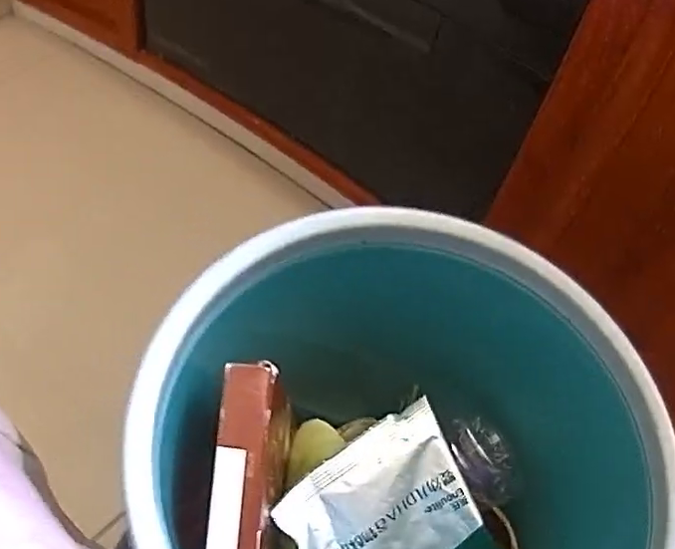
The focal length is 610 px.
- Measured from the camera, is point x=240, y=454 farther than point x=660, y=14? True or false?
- False
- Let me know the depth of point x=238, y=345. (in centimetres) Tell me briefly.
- Around 25.4 cm.
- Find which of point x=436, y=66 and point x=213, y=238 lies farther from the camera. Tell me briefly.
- It's point x=213, y=238.
